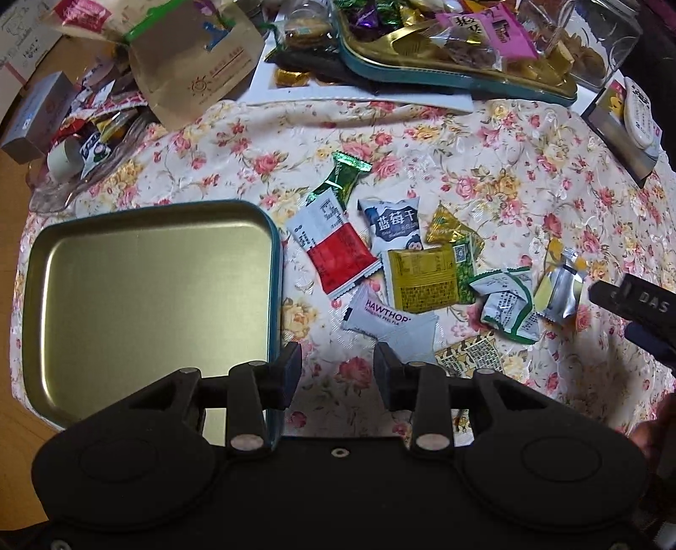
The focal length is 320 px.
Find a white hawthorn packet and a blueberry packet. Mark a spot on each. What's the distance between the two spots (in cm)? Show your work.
White hawthorn packet: pixel (388, 321), depth ≈ 21.6 cm
Blueberry packet: pixel (393, 222), depth ≈ 22.8 cm
Gap in the image plane ≈ 7.1 cm
Depth gap = 22.8 - 21.6 = 1.2 cm
Straight-line distance = sqrt(gap in the image plane^2 + depth gap^2) = sqrt(7.1^2 + 1.2^2) = 7.2 cm
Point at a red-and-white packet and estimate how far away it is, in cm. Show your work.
Position in the image: (333, 250)
Edges: (309, 257), (353, 228)
Size in the image = sqrt((353 - 309)^2 + (257 - 228)^2) = 53 px
Physical size ≈ 3.9 cm
Distance = focal length * physical size / size in the image = 320 * 3.9 / 53 = 23.5 cm
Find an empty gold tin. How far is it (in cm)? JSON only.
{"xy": [139, 296], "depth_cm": 24.1}
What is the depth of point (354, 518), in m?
0.041
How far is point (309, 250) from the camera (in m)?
0.236
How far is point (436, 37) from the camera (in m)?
0.210
